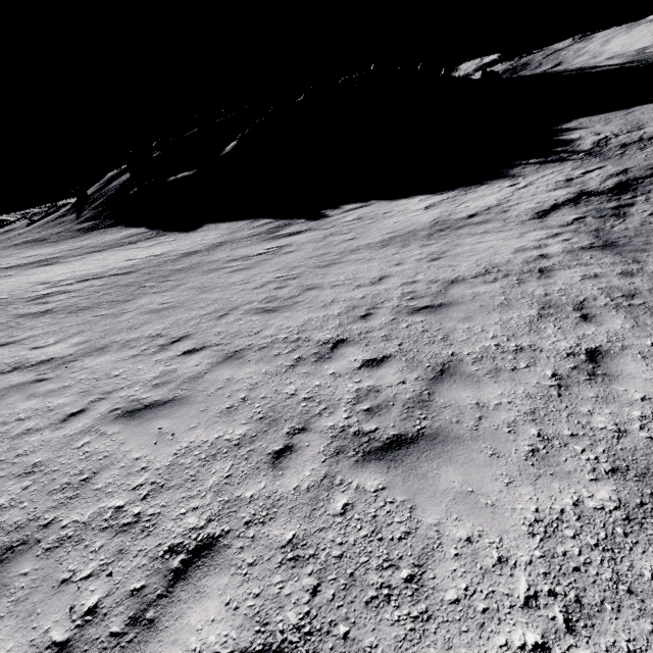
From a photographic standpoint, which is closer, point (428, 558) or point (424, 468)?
point (428, 558)

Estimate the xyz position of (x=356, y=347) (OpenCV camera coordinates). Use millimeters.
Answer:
(579, 402, 6277)

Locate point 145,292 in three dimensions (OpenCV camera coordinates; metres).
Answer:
(-7.19, -1.36, 12.96)

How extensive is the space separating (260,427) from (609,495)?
3.92m

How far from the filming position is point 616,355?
4.86 metres

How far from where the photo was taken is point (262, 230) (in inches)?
919

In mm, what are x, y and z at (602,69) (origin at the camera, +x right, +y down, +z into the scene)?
(50877, -47304, 60188)

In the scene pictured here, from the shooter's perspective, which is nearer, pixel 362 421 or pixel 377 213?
pixel 362 421

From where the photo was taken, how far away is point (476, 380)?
15.9 ft

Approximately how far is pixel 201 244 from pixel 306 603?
22924mm

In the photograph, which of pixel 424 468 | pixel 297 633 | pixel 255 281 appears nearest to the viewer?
pixel 297 633

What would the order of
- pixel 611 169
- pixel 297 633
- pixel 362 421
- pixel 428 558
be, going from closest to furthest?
pixel 297 633, pixel 428 558, pixel 362 421, pixel 611 169

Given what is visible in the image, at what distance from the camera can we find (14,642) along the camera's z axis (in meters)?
2.69

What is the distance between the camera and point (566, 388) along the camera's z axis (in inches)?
174

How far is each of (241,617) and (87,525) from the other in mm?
2195

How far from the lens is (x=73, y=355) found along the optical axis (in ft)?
26.8

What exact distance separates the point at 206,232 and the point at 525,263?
25.5m

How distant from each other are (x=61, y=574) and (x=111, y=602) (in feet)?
2.40

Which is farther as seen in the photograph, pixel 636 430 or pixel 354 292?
pixel 354 292

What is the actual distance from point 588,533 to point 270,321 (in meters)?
6.72

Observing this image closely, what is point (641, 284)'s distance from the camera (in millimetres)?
6805

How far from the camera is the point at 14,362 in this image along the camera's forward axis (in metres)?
8.34

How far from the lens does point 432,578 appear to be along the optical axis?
8.71 feet
